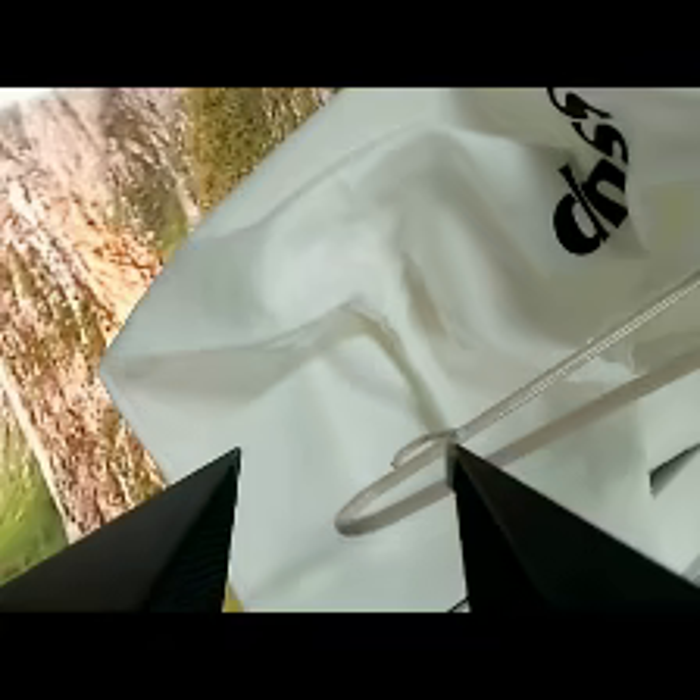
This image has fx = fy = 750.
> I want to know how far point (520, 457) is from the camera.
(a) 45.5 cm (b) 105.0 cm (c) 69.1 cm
a
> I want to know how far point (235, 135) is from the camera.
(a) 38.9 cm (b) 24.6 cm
a
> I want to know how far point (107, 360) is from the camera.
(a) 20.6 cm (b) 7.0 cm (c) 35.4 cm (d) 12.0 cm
c
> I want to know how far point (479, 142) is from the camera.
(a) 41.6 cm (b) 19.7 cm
a
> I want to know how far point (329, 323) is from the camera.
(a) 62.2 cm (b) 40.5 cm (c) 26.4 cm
b
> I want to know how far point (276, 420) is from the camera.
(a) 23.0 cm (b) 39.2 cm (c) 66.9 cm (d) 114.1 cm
b
